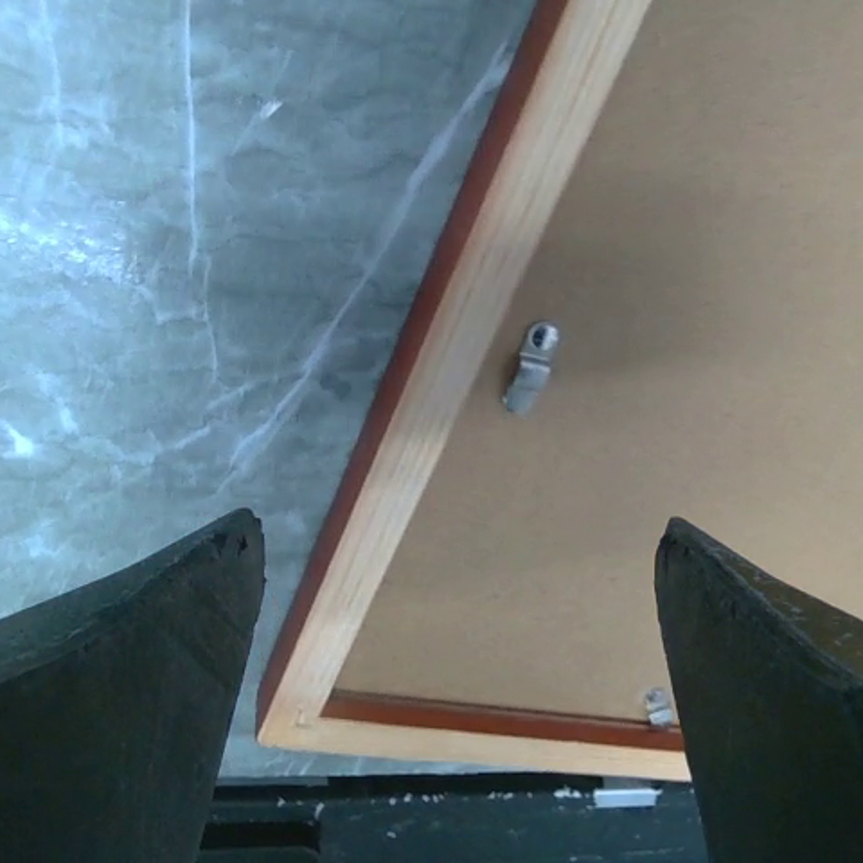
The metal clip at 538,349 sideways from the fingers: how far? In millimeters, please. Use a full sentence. Taken left-right from the claw, the metal clip at 538,349 is located 17 millimeters to the right.
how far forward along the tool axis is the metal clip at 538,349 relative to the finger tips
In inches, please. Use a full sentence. The forward distance from the fingertips along the gripper's pointing direction to the metal clip at 538,349 is 2.1 inches.
